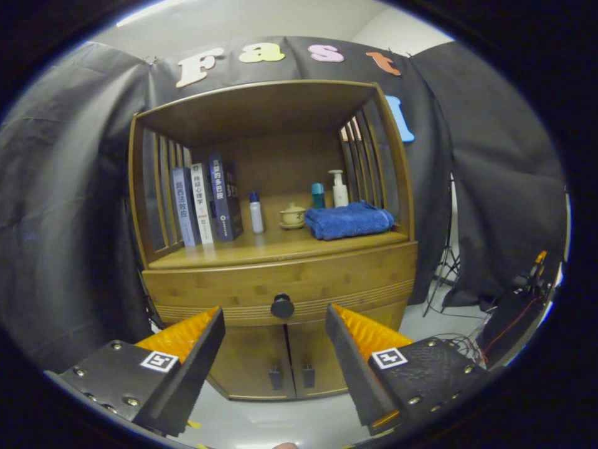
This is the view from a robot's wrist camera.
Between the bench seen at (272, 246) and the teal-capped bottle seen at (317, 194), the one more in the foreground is the bench.
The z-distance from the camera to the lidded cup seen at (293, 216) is 578 mm.
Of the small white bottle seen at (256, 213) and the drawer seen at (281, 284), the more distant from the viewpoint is the small white bottle.
